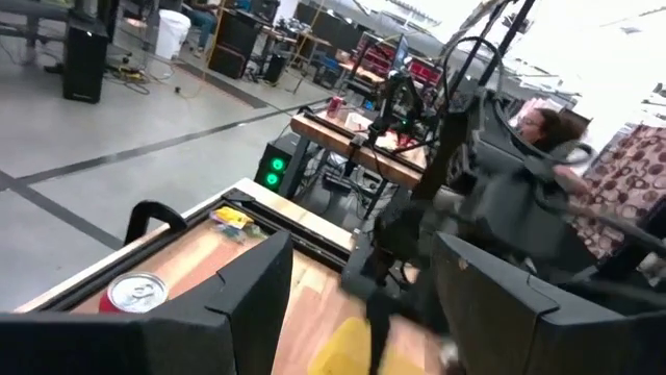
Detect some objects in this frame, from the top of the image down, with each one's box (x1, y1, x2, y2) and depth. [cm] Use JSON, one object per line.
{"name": "white bucket", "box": [155, 9, 190, 59], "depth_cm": 457.5}
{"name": "black computer tower", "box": [62, 18, 108, 103], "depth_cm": 269.1}
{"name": "black computer tower", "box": [263, 54, 286, 84], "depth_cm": 559.9}
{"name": "red soda can", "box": [326, 96, 343, 118], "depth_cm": 208.8}
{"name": "patterned curtain", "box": [573, 125, 666, 257], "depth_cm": 287.8}
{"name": "black computer tower", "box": [254, 133, 318, 199], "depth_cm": 230.3}
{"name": "yellow plastic object", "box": [214, 206, 253, 229], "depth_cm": 70.0}
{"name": "red soda can", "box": [99, 272, 169, 314], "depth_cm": 34.9}

